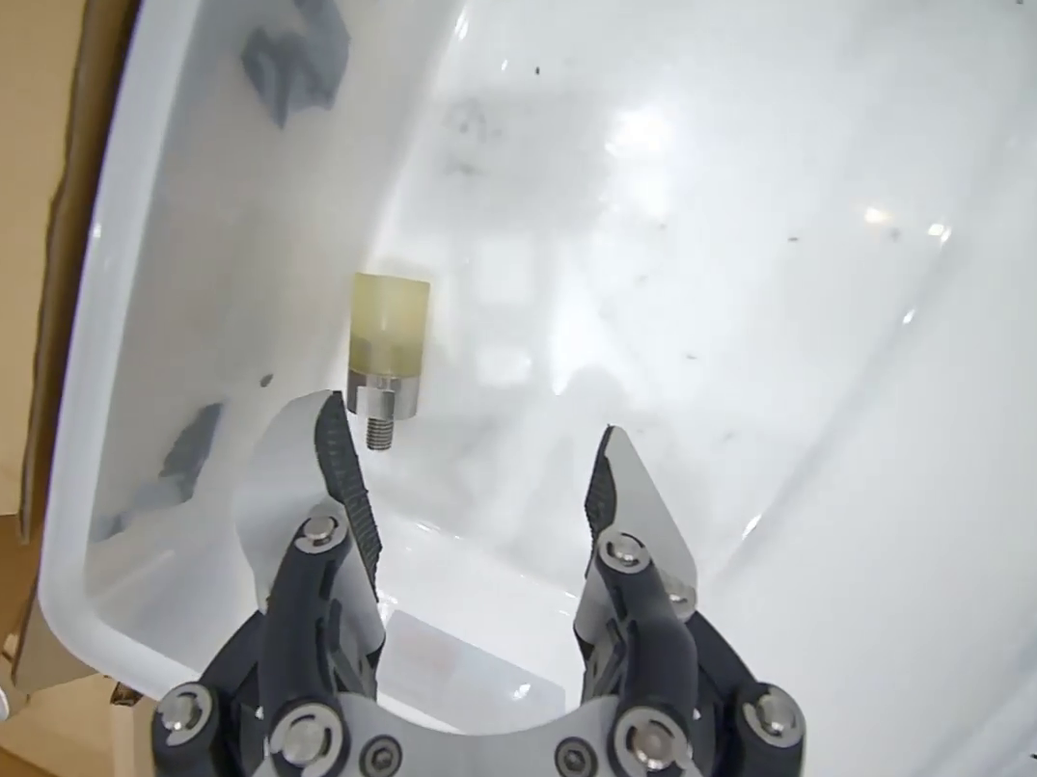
* **direct distance the small capped stud at <387, 344>–the white tub at <75, 460> (centimeters):** 9
* **range to the small capped stud at <387, 344> (centimeters):** 15
* **distance camera to the white tub at <75, 460> (centimeters):** 9
* **true length of the small capped stud at <387, 344> (centimeters):** 6
